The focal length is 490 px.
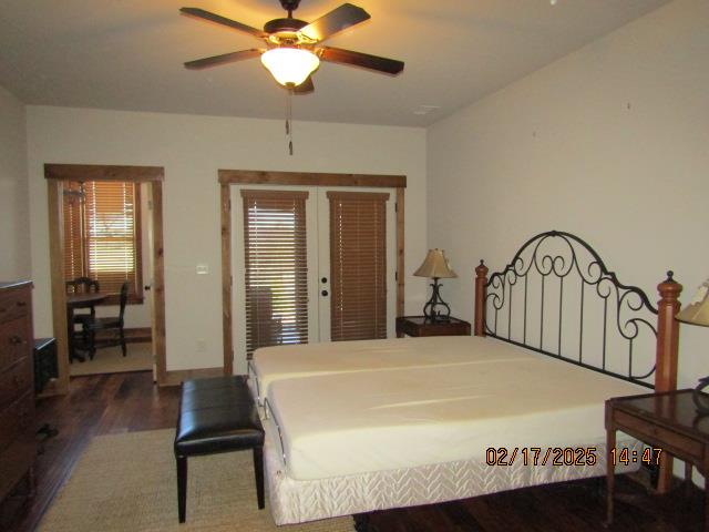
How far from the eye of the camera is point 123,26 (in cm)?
281

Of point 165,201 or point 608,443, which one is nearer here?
point 608,443

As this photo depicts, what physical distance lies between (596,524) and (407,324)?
2628mm

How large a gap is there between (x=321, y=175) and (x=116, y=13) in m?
2.69

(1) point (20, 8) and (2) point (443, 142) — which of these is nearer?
(1) point (20, 8)

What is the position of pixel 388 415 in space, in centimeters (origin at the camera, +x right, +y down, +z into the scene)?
(16, 70, 230)

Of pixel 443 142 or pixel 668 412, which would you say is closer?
pixel 668 412

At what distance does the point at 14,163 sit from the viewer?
4.16m

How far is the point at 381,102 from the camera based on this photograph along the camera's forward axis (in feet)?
14.5

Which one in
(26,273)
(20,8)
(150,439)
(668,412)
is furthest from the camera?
(26,273)

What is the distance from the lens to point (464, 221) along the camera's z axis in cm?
470

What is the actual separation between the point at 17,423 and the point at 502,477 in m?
2.58

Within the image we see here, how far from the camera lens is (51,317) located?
458 cm

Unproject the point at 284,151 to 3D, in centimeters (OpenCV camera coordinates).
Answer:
(-73, -119, 506)

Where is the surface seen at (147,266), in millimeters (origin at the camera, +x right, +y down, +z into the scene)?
(-3116, 8, 7344)

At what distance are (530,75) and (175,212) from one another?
3432 millimetres

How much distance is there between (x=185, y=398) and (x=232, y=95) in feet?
8.46

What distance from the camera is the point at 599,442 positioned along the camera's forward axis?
97.6 inches

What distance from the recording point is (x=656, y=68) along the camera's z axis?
267cm

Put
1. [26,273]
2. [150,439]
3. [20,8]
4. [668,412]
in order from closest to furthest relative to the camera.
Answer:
1. [668,412]
2. [20,8]
3. [150,439]
4. [26,273]

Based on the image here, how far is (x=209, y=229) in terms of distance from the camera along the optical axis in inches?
194

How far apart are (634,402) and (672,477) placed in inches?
29.2

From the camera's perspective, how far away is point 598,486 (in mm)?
2742
